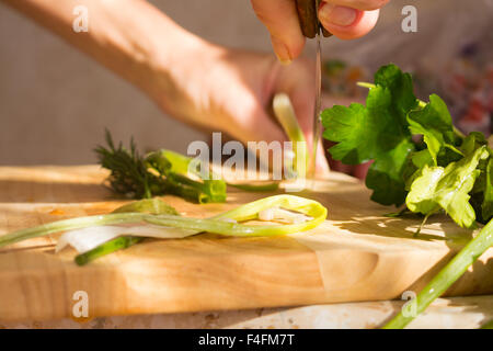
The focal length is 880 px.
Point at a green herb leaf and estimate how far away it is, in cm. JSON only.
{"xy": [377, 134], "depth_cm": 45.3}
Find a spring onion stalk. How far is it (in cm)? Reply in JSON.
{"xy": [291, 133], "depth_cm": 59.2}
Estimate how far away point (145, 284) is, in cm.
38.0
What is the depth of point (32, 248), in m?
0.393
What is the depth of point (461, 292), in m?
0.397
